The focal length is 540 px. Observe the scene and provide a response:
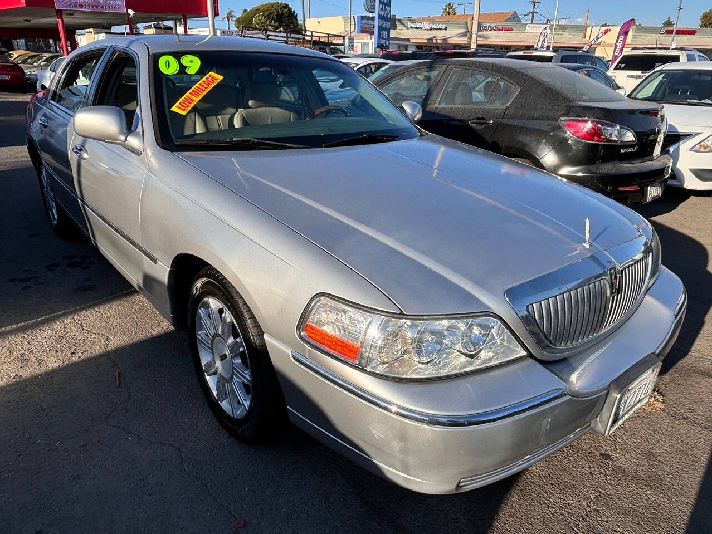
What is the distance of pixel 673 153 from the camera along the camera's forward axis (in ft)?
20.6

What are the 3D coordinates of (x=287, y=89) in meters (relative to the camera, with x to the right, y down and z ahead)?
(-0.42, -1.09, 3.29)

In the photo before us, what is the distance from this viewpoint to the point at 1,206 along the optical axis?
19.2 feet

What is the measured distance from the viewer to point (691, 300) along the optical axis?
3.88 meters

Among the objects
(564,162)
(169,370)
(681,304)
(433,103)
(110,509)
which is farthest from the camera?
(433,103)

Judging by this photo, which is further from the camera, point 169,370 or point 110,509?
point 169,370

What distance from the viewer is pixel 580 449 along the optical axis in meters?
2.44

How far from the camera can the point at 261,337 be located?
2015mm

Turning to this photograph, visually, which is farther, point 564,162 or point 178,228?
point 564,162

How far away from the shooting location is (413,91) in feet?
20.3

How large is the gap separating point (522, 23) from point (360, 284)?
205ft

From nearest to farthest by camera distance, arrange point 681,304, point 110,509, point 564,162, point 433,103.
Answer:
point 110,509 → point 681,304 → point 564,162 → point 433,103

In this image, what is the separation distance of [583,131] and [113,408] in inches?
167

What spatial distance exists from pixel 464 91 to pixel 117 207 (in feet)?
12.8

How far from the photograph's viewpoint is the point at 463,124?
5419mm

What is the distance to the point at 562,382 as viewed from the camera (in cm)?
177

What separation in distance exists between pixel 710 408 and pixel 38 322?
3937 mm

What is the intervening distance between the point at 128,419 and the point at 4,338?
4.27 feet

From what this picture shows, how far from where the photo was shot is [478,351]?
1707 mm

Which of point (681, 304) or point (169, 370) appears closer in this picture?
point (681, 304)

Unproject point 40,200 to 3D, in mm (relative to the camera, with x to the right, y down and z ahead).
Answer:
(-3579, -752, 6078)

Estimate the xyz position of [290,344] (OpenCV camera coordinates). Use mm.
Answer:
(-228, 270, 1868)

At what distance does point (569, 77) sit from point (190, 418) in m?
4.99
